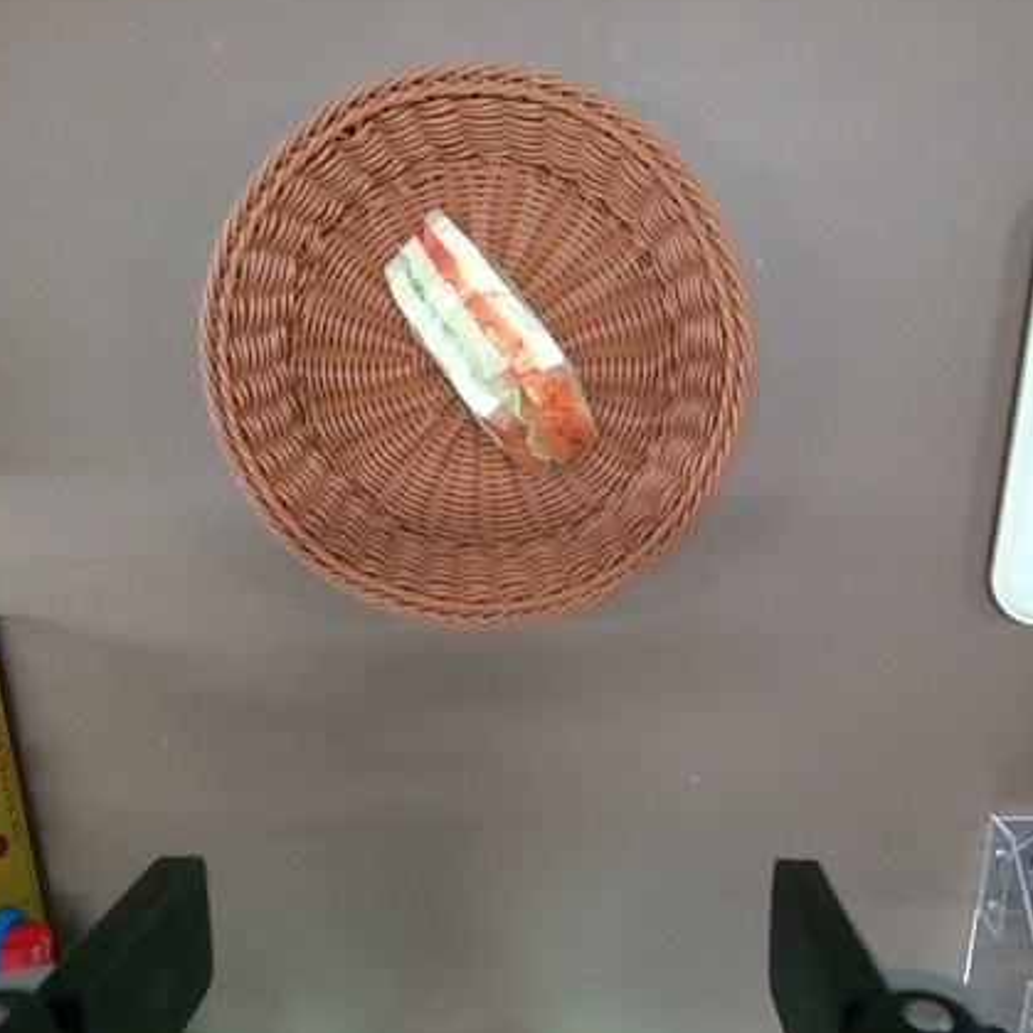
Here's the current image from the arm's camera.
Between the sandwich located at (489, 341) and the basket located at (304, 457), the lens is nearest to the sandwich.
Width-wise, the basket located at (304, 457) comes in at 29 cm.
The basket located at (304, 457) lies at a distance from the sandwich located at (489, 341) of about 16 cm.
